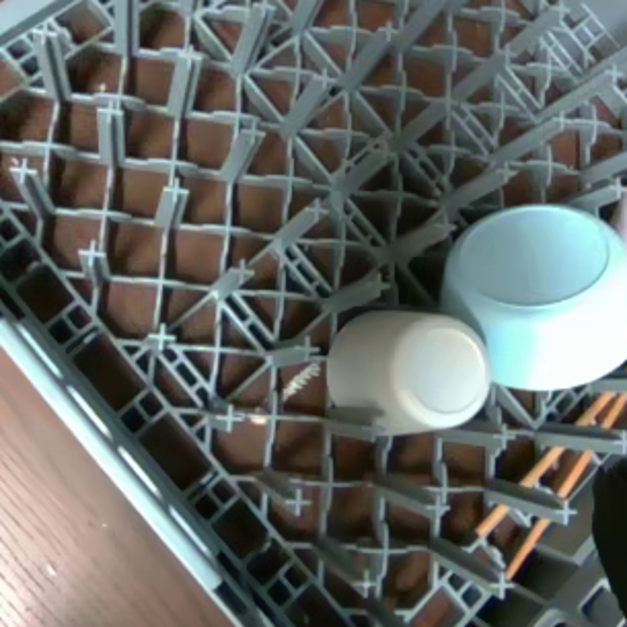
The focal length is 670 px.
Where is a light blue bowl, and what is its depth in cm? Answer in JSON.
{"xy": [539, 286], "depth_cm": 36.7}
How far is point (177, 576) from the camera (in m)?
0.399
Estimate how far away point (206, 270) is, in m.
0.427
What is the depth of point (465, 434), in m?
0.433
